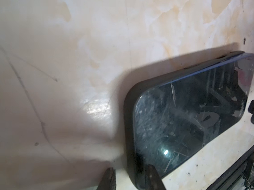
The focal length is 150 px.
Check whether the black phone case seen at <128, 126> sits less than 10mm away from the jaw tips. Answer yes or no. no
